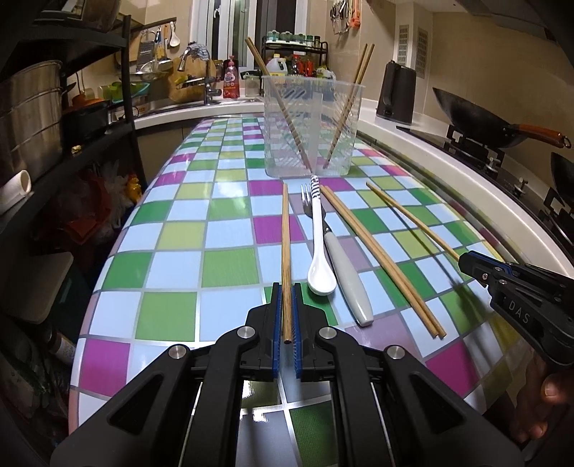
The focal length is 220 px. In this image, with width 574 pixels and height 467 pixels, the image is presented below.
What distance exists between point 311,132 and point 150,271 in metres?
0.278

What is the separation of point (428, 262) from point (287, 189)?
204 mm

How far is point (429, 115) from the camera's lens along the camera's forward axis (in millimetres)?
867

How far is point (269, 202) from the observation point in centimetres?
27.3

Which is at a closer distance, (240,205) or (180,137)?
(240,205)

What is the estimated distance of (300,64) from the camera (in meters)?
1.029

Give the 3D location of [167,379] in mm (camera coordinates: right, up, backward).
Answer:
(-34, -41, -45)

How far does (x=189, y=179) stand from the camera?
309mm

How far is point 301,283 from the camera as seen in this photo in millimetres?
177

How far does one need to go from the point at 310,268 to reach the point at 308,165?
208 millimetres

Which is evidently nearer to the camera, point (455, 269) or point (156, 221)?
point (455, 269)

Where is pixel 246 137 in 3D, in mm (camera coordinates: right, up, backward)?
(-104, 245, -516)

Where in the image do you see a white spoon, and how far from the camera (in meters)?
[318,259], 0.185 meters

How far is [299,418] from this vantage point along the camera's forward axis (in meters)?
0.094

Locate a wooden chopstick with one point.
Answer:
(286,244)

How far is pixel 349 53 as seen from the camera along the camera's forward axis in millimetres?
853

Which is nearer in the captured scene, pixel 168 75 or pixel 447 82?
pixel 447 82

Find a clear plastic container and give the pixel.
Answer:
[311, 122]

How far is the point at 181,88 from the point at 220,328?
1.356 metres

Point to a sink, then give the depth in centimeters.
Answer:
(173, 106), 105.8 centimeters

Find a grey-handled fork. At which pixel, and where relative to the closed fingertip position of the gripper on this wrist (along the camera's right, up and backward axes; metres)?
(346, 273), offset (0.048, 0.003, -0.043)

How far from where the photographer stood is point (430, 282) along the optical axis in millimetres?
178
